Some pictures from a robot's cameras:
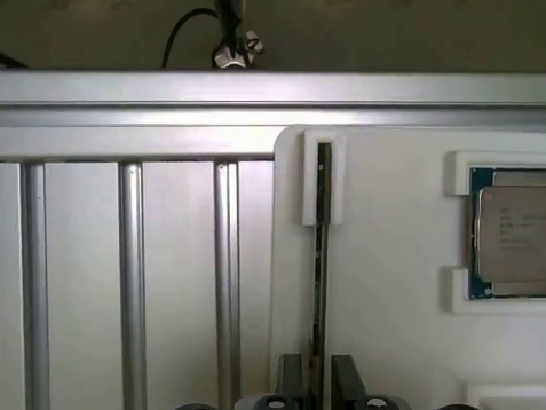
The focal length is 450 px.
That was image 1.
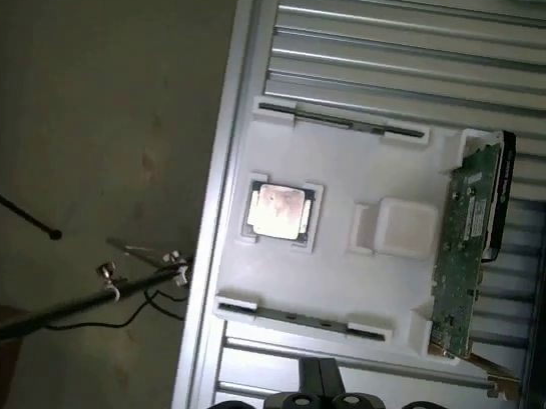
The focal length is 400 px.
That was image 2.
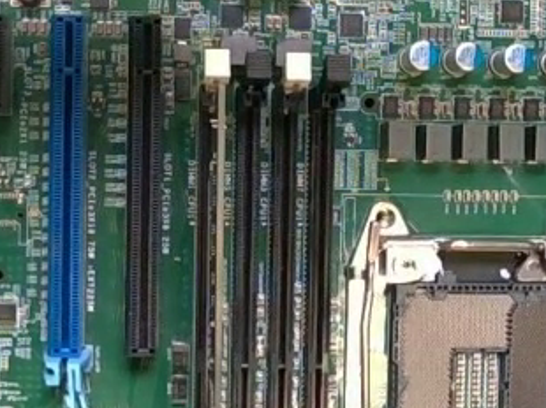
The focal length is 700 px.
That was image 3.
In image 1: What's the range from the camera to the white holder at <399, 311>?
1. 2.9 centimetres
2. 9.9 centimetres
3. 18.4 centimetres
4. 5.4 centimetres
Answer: 3
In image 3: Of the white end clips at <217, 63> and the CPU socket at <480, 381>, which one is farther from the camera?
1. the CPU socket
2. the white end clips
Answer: 1
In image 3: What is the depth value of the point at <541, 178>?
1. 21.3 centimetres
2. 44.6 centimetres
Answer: 1
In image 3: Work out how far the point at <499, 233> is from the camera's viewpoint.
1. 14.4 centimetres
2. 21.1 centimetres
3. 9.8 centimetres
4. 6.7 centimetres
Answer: 2
